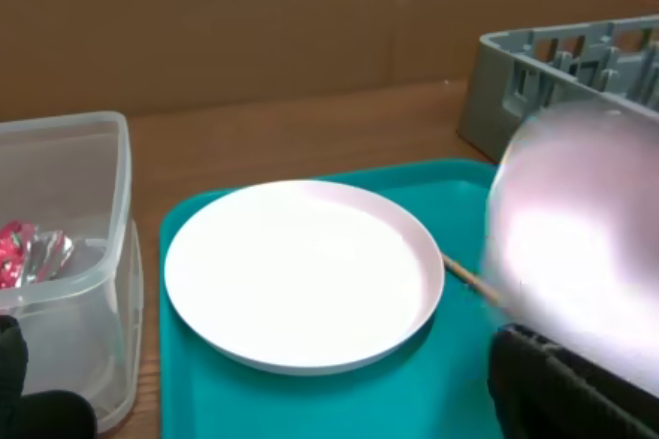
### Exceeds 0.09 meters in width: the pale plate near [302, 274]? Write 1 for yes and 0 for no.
1

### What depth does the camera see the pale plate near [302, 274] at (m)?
It's about 0.34 meters away.

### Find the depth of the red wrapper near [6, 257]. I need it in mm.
The depth is 330 millimeters.

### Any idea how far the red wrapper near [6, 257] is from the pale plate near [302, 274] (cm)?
It comes to 20 centimeters.

